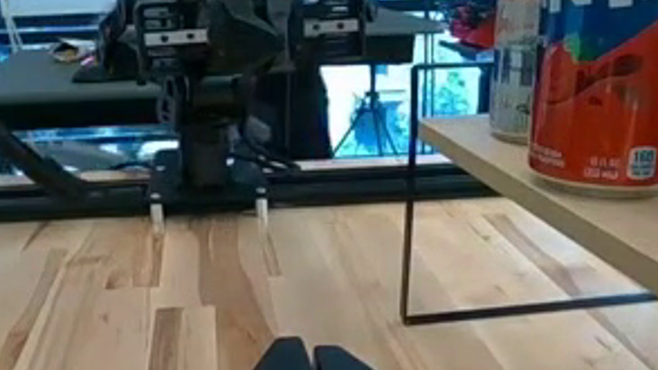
How far into the scene is the surface at (524, 34), counting from the camera? In centimeters, please.

39.2 centimeters

What's the depth to the surface at (284, 178)? In centimeters, please.

81.3 centimeters

What's the range from the camera to the surface at (207, 364)? In centimeters, please.

46.0 centimeters

is the surface at (457, 236) closer than 100 centimeters to the camera
Write 1 for yes and 0 for no.

1

What's the depth of the surface at (643, 366) in this frame? In centimeters, please.

46.8 centimeters

